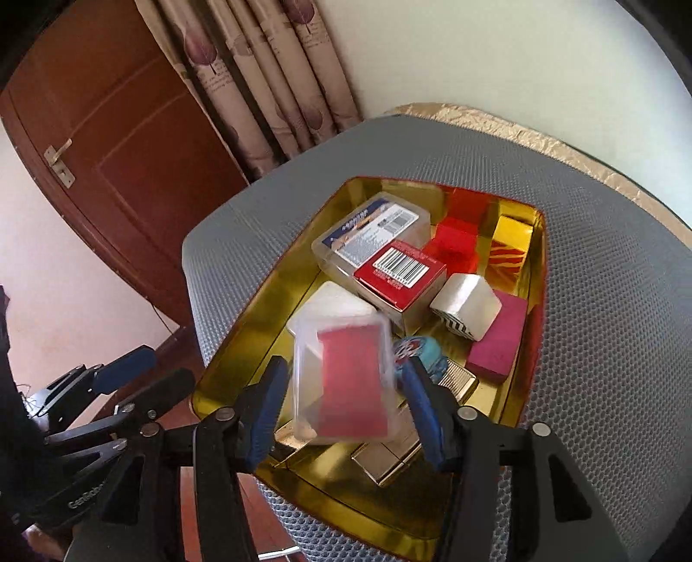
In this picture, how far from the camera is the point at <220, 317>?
Roughly 231 mm.
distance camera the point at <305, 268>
212 mm or so.
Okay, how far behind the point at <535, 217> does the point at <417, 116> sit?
Estimated 279 mm.
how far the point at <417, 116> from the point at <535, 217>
Best guess: 400 mm.
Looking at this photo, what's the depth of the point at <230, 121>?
The depth is 527 mm.
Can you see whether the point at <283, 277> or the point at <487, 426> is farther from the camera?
The point at <283, 277> is farther.
